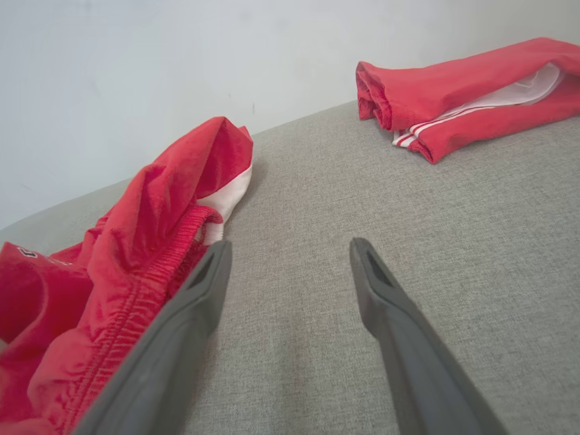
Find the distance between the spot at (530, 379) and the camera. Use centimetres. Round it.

Approximately 11 centimetres

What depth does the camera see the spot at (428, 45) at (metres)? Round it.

Approximately 0.53 metres

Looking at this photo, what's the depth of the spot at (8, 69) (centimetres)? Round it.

Approximately 56 centimetres

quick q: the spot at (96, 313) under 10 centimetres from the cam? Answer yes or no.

No

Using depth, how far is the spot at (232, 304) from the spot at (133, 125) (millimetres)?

Approximately 562 millimetres

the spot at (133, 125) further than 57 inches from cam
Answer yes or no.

No

